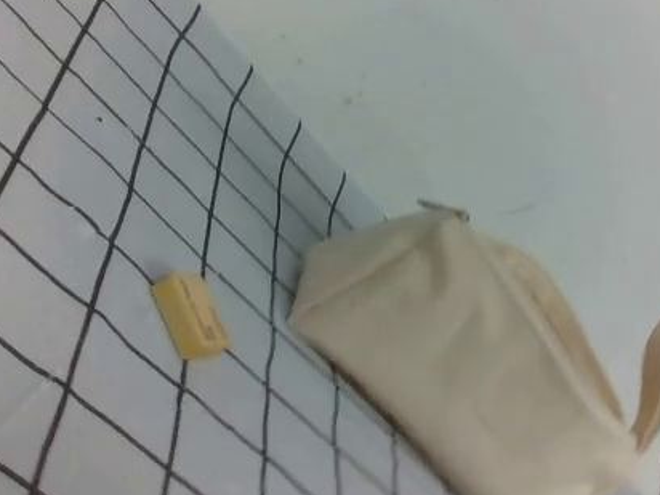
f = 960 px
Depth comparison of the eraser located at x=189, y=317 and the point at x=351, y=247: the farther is the point at x=351, y=247.
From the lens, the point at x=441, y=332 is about 47.4 centimeters away.
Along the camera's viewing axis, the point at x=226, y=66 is 59.4 centimeters out.
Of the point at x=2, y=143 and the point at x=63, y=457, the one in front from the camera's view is the point at x=63, y=457.
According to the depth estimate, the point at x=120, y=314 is 37.9 centimeters from the camera.
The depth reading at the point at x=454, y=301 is 47.0 centimeters.
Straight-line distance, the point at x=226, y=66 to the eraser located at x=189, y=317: 24.0 centimeters.
